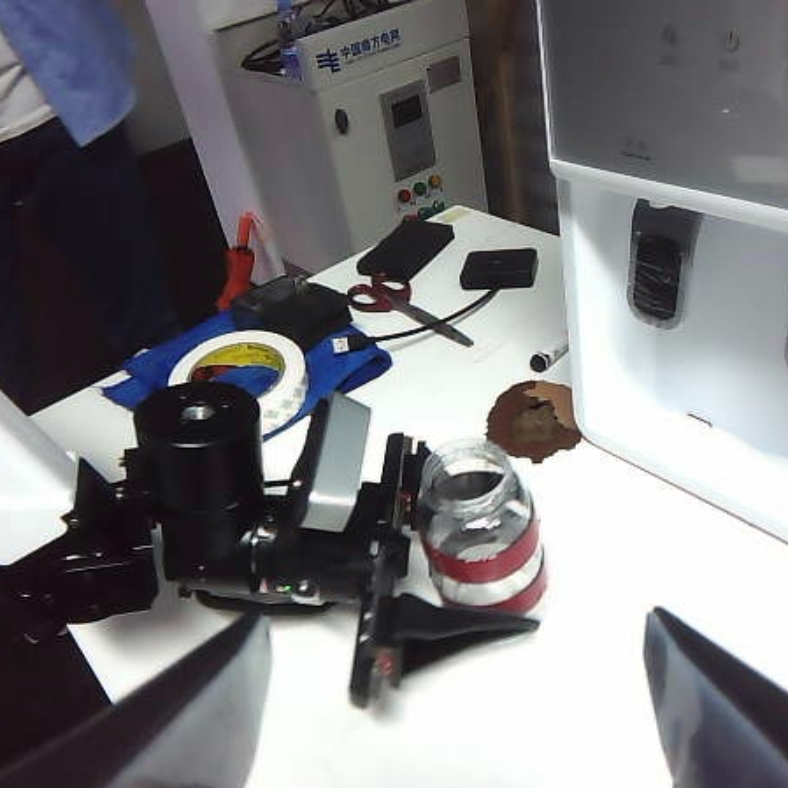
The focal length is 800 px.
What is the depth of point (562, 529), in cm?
53.6
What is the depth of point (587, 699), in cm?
43.7
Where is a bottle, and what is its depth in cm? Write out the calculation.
Position in the image: (479, 536)
Edges: (462, 442), (493, 607)
Apparent size = √((493 − 462)² + (607 − 442)²) = 168 px
Real size ≈ 9.6 cm
Depth = focal length × real size / apparent size = 800 × 9.6 / 168 = 45.7 cm
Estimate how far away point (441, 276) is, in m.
0.850
